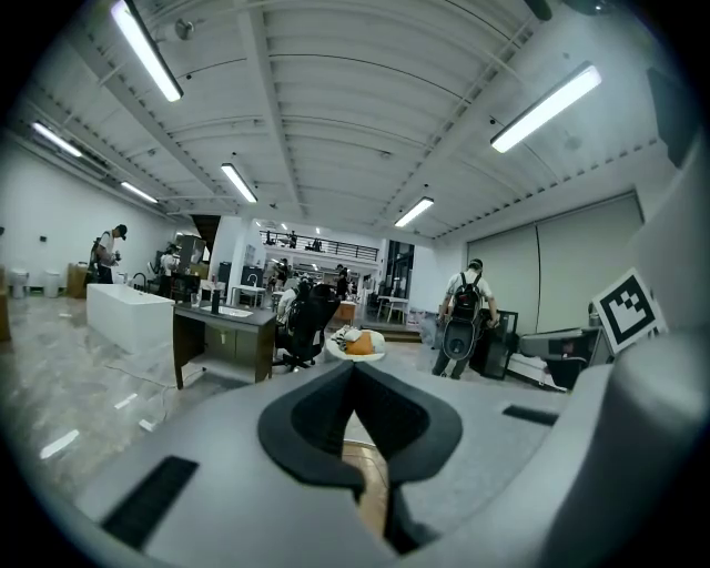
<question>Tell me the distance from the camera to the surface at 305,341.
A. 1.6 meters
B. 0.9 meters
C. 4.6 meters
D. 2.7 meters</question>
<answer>A</answer>
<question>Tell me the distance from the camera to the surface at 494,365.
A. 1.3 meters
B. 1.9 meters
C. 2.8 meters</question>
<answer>B</answer>
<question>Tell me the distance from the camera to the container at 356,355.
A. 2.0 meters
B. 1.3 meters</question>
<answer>A</answer>
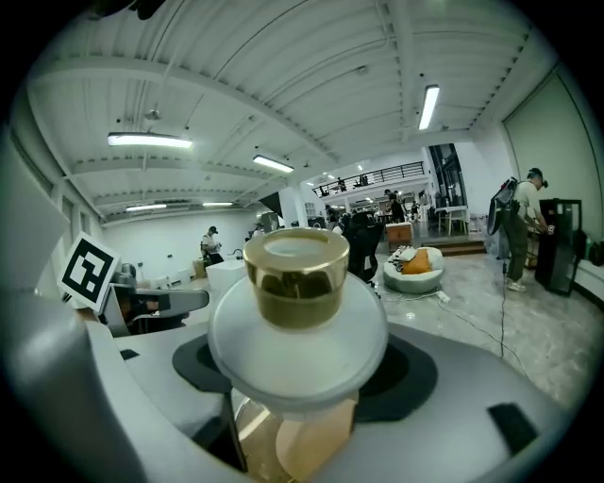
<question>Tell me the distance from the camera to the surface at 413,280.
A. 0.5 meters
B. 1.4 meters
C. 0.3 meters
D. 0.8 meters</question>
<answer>B</answer>
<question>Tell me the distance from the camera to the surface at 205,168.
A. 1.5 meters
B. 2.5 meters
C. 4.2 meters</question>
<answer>B</answer>
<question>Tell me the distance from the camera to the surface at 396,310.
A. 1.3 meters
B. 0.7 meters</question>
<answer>A</answer>
